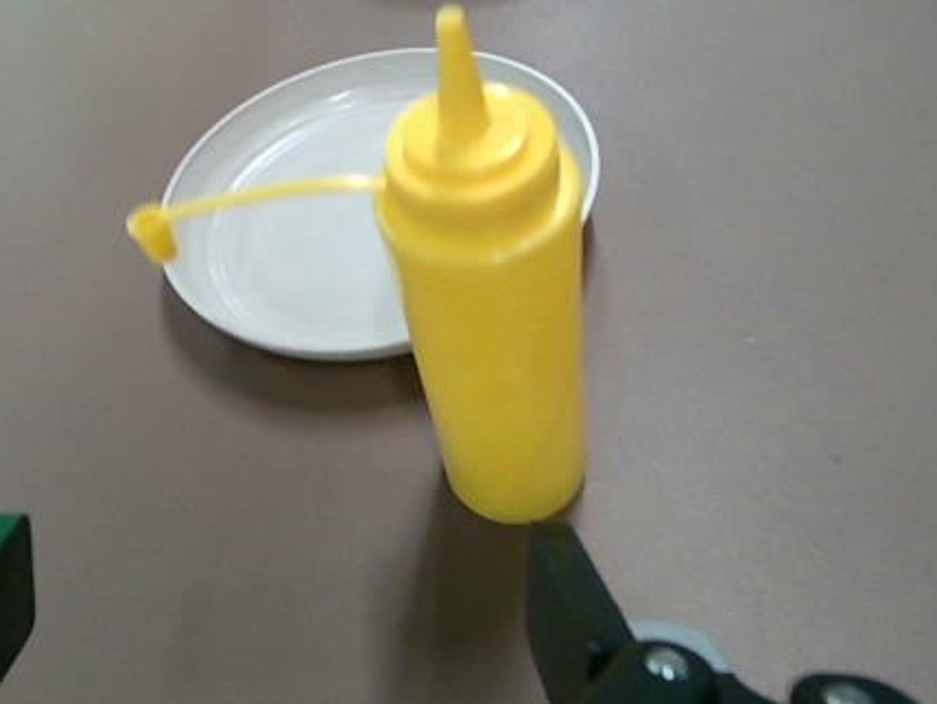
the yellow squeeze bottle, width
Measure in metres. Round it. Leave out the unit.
0.04
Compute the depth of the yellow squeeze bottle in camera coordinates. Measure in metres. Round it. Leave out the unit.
0.17
